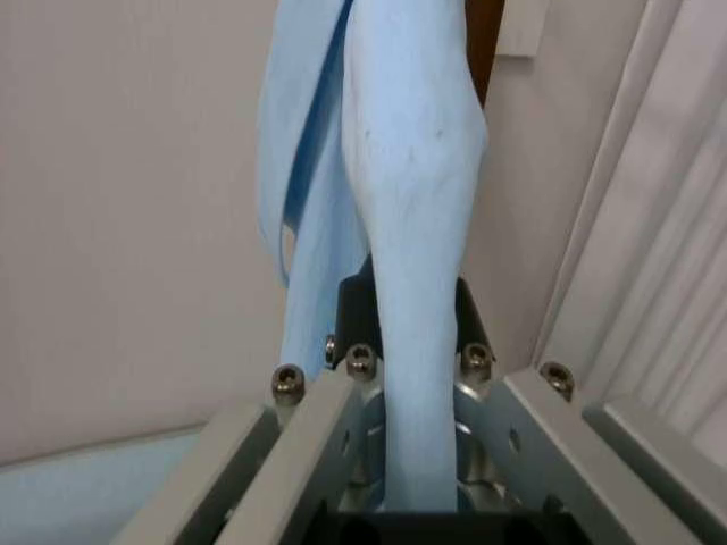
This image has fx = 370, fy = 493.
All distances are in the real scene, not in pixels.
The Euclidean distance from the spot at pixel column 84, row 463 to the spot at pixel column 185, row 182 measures 0.44 metres.
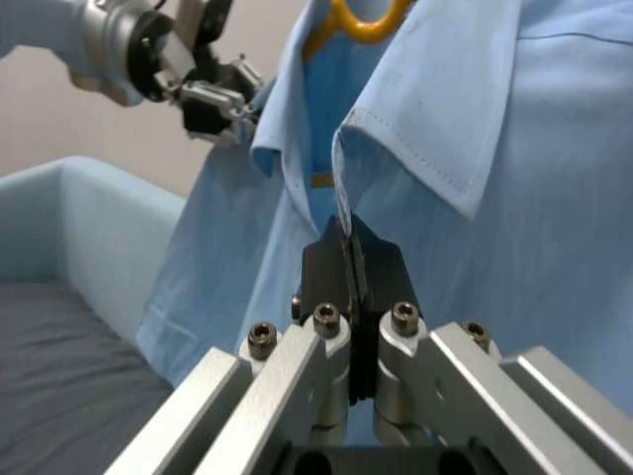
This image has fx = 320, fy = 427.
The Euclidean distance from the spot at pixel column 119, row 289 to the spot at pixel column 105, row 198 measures 0.23 metres.
